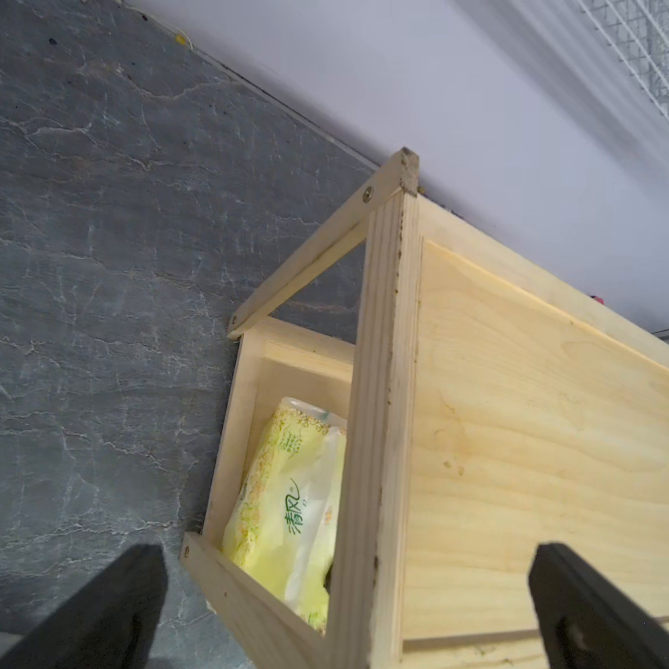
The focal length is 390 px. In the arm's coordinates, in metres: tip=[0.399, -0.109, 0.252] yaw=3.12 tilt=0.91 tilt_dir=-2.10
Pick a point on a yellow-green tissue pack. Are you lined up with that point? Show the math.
Yellow-green tissue pack: pixel (279, 532)
Going straight down, the gripper lands at: (168, 501)
Offset right in the image ≈ 0.055 m
Offset up in the image ≈ -0.016 m
Image right, in the arm's axes = (cos(yaw), sin(yaw)) = (cos(3.12), sin(3.12)) = (-1.000, 0.022)
Image up, in the arm's axes = (-sin(yaw), cos(yaw)) = (-0.022, -1.000)
Move = offset right · image right + offset up · image up = 0.055 · (-1.000, 0.022) + (-0.016) · (-0.022, -1.000) = (-0.055, 0.017) m
Target = tip + move = (0.399, -0.109) + (-0.055, 0.017) = (0.344, -0.092) m
Length of the move = √((-0.055)² + 0.017²) = 0.058 m
Lined up (within 0.02 m)? 0.058 ≥ 0.02, so no
